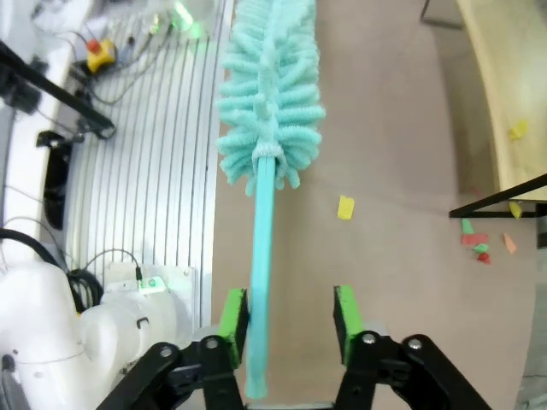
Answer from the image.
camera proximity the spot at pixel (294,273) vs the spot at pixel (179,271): spot at pixel (294,273)
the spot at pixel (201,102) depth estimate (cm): 70.0
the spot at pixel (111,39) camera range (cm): 77.7
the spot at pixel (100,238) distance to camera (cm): 69.7
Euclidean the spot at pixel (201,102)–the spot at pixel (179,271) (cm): 39.8
